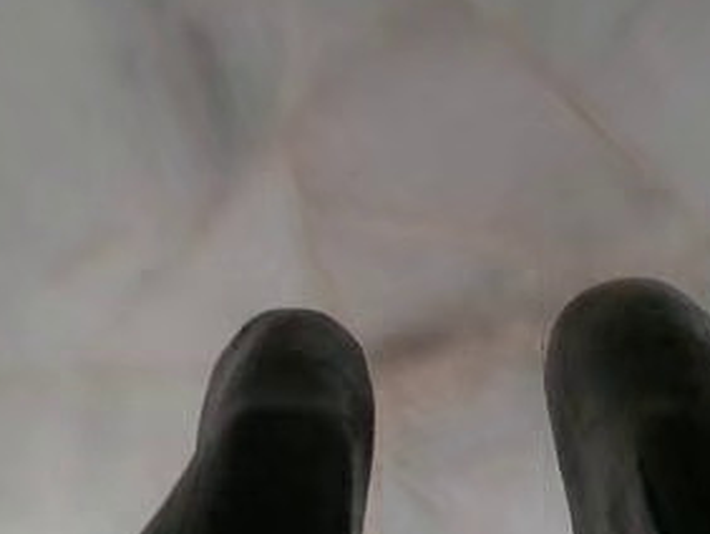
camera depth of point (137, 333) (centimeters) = 66.6
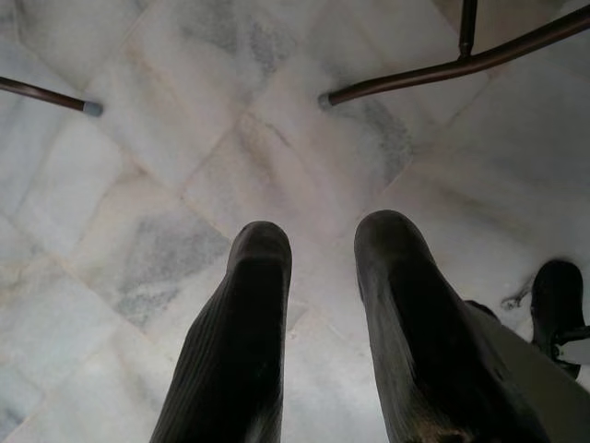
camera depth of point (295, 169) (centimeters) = 68.9
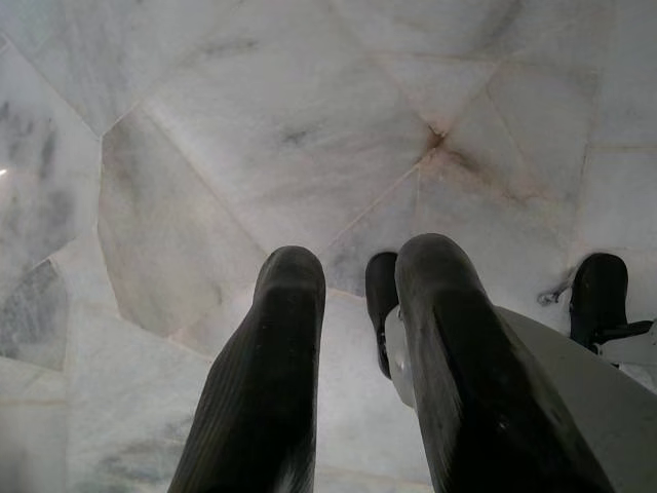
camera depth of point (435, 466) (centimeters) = 7.8
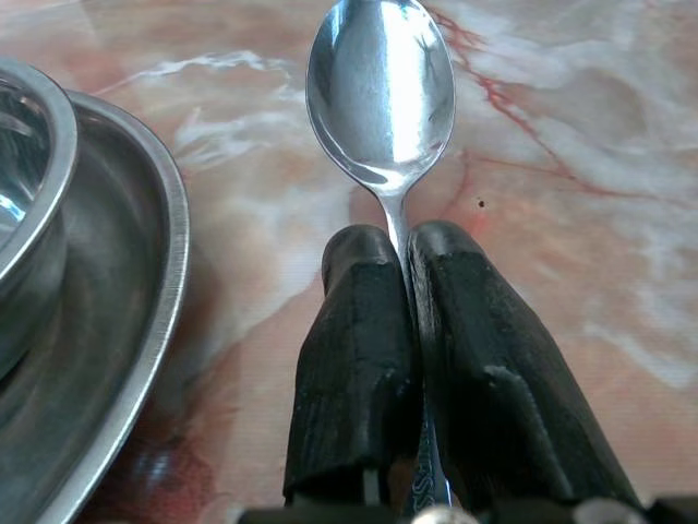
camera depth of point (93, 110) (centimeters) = 14.5
